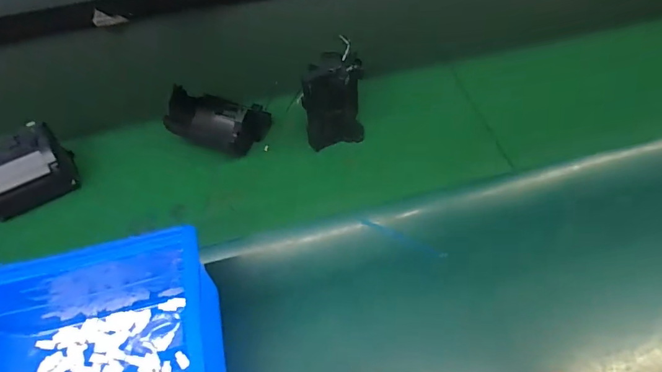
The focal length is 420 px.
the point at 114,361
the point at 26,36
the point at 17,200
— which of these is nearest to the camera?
the point at 114,361

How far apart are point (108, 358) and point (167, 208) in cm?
11.1

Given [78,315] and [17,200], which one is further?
[17,200]

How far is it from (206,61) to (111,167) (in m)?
0.243

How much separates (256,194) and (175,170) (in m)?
0.071

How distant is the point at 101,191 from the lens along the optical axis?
1.072 feet

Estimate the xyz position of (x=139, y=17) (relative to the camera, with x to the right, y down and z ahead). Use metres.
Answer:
(-0.212, -0.186, 0.460)

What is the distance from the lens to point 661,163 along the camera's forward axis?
29.5 centimetres

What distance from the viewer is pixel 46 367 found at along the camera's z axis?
0.241m

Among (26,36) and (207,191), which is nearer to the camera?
(207,191)

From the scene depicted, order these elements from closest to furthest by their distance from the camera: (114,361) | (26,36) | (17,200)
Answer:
(114,361), (17,200), (26,36)

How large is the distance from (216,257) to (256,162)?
0.307 ft

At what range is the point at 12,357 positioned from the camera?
0.235m

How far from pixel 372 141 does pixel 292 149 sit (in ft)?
0.219

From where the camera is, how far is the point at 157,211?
0.314 meters

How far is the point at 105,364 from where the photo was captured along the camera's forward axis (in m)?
0.243

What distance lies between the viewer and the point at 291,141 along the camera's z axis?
347 mm

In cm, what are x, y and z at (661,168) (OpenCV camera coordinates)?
(23.5, -1.3, 29.6)

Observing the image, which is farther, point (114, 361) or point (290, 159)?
point (290, 159)

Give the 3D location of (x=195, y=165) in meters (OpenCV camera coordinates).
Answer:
(-0.110, -0.016, 0.337)

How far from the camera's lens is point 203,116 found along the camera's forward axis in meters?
0.359

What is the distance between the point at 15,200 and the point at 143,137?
0.102m

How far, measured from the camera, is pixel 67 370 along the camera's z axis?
0.792ft
